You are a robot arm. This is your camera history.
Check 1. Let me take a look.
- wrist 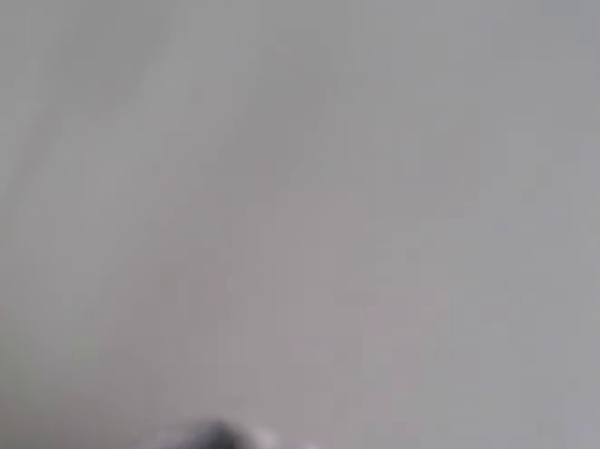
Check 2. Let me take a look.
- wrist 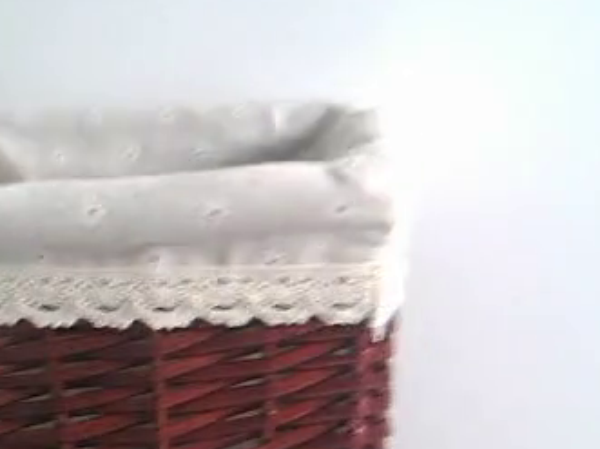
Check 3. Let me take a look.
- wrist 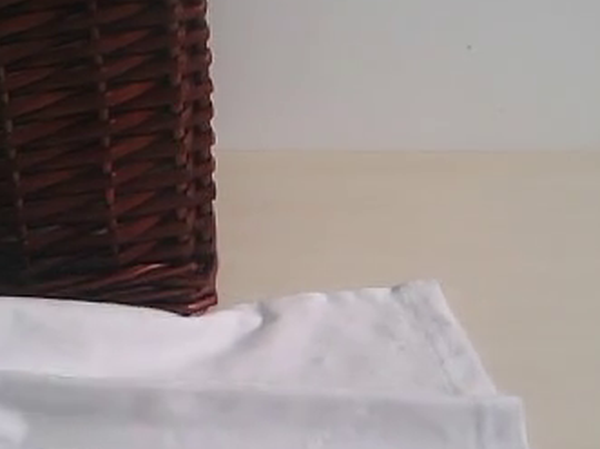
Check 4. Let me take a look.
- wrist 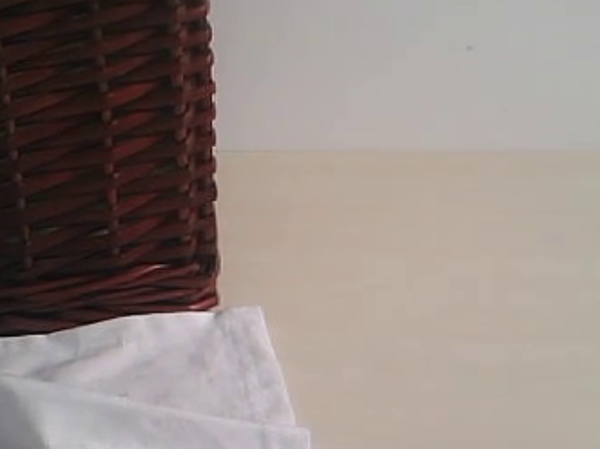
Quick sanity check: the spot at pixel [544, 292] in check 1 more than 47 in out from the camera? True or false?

False.

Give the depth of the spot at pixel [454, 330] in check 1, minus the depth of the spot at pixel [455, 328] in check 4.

4.1 in.

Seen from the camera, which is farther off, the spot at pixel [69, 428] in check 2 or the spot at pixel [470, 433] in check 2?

The spot at pixel [470, 433] in check 2.

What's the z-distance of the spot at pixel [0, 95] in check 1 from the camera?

45.9 in.

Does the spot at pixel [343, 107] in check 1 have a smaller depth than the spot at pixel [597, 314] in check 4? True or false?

False.

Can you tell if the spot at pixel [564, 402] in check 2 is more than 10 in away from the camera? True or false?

True.

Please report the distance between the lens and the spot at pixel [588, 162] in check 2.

21.1 in.

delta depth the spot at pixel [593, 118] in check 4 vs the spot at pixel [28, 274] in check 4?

8.6 in.

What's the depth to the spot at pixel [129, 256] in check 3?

18.0 in.

